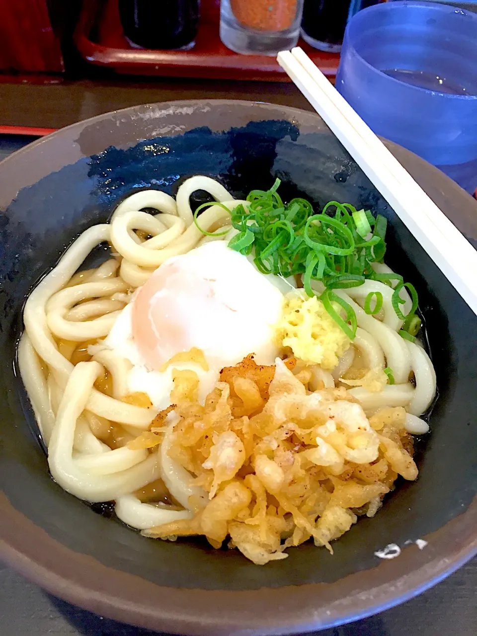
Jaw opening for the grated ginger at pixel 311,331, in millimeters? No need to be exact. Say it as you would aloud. Twenty-seven millimetres.
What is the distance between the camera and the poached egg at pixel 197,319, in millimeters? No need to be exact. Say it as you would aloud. Two hundred twenty-five millimetres.
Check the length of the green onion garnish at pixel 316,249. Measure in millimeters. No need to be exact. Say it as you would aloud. Seventy-eight millimetres.
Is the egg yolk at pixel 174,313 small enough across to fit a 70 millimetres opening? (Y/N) Y.
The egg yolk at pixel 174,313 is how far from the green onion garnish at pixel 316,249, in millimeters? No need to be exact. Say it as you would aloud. Fifty-one millimetres.
